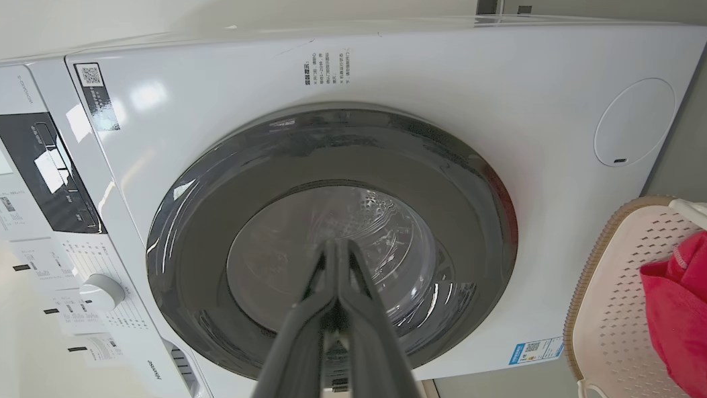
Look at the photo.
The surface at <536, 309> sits 18.9 in from the camera.
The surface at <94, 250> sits 14.0 in from the camera.
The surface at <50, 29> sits 21.1 in from the camera.
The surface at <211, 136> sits 12.1 in from the camera.
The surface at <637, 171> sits 14.6 in from the camera.
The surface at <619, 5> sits 14.8 in from the camera.
